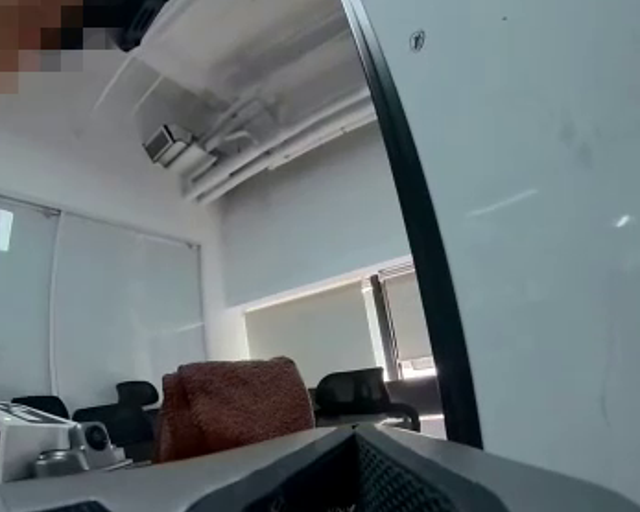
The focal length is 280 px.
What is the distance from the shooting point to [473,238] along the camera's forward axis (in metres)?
0.15

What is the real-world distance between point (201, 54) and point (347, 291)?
2.32 m

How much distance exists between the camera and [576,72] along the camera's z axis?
4.64 inches

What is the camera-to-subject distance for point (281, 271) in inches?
91.15

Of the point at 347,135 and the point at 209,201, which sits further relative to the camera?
the point at 209,201

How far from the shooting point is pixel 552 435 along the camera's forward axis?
3.85 inches

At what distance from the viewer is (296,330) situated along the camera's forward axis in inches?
87.63

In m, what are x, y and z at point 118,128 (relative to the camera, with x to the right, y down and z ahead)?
(-1.694, -1.098, 2.060)

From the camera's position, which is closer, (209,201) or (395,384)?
(395,384)

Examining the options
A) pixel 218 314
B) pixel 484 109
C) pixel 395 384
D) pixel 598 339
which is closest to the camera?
pixel 598 339

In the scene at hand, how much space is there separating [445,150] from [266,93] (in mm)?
2881

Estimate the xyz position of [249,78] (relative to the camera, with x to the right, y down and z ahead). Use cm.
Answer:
(-66.9, -164.2, 239.7)

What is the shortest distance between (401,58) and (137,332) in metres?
2.25

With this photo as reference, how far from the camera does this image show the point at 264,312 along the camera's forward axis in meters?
2.43

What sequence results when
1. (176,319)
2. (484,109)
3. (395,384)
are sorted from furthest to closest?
(176,319) → (395,384) → (484,109)

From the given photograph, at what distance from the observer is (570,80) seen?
0.394 feet

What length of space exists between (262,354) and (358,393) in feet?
4.87

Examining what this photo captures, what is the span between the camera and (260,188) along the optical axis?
2.60 metres

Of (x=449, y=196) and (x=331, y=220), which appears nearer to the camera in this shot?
(x=449, y=196)

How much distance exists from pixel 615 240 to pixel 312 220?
2.16 m

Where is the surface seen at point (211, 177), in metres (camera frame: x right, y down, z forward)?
(-0.957, -0.694, 2.407)

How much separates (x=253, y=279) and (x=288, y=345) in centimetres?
66.4

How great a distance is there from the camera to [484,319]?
13.4cm
